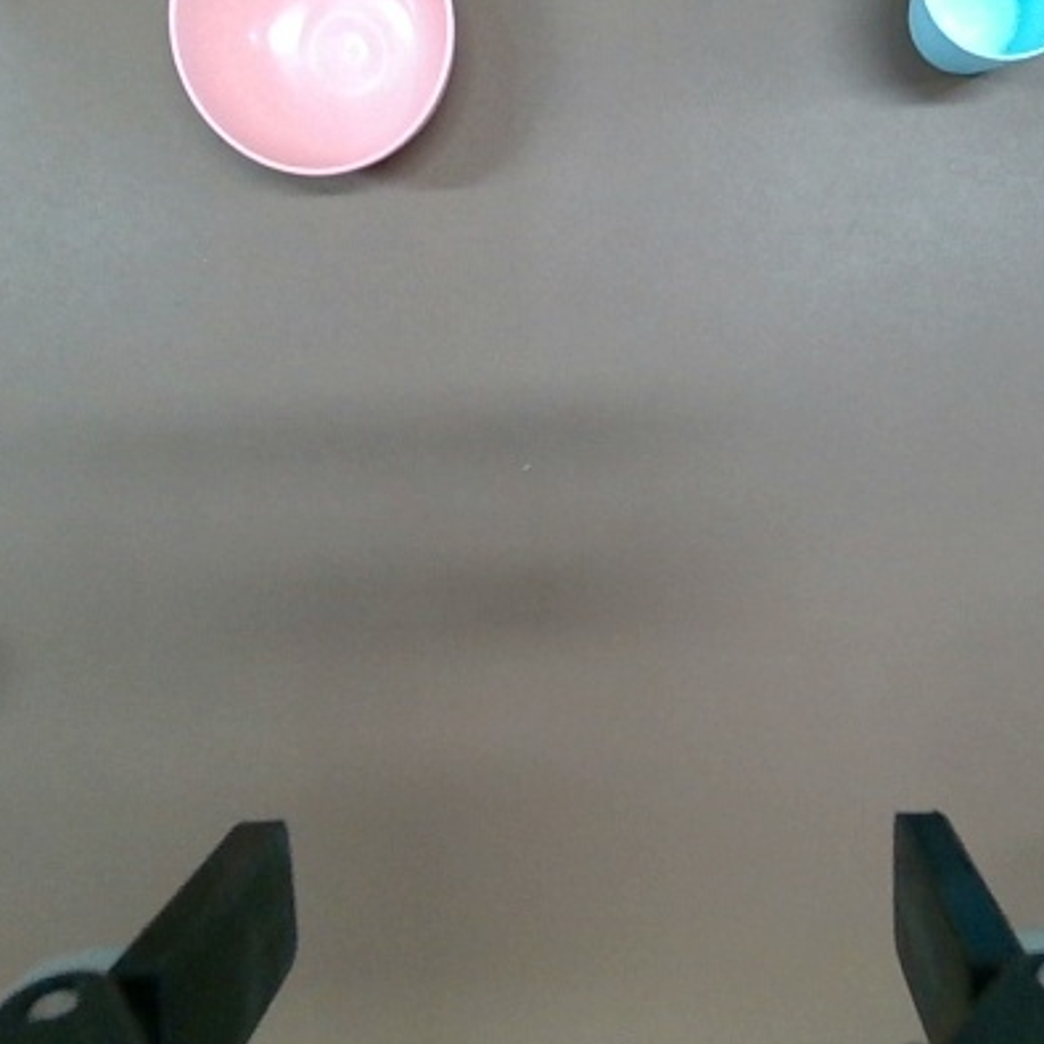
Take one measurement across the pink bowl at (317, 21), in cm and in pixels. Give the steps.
Real size ≈ 13.2 cm
Edges: (170, 21), (453, 21)
Apparent size = 453 - 170 = 283 px
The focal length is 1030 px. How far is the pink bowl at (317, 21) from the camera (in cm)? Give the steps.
Distance from the camera = focal length * real size / apparent size = 1030 * 13.2 / 283 = 48.0 cm
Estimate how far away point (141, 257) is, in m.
0.542
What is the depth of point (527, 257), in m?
0.532
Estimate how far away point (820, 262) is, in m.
0.526
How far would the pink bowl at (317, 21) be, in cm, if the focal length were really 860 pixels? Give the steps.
Distance from the camera = focal length * real size / apparent size = 860 * 13.2 / 283 = 40.1 cm
